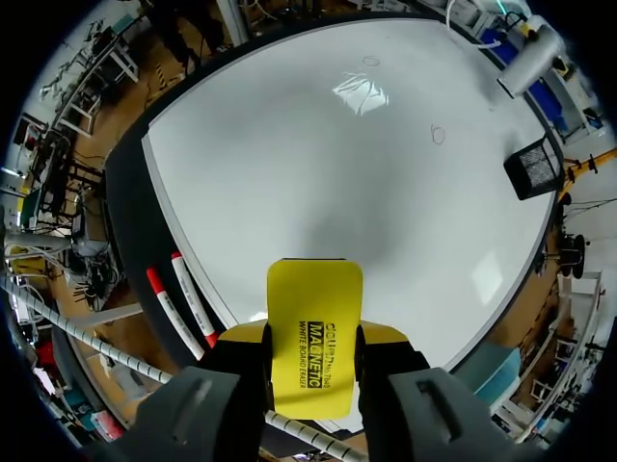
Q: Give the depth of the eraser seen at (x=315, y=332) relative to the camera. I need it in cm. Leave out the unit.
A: 9.2
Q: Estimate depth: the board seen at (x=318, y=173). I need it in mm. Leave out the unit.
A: 212
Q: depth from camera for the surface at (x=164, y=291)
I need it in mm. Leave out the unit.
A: 203
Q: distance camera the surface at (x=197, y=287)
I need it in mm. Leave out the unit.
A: 205
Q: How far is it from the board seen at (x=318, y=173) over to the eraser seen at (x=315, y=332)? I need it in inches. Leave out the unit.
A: 6.5
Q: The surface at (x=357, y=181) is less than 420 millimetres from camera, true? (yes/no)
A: Yes.
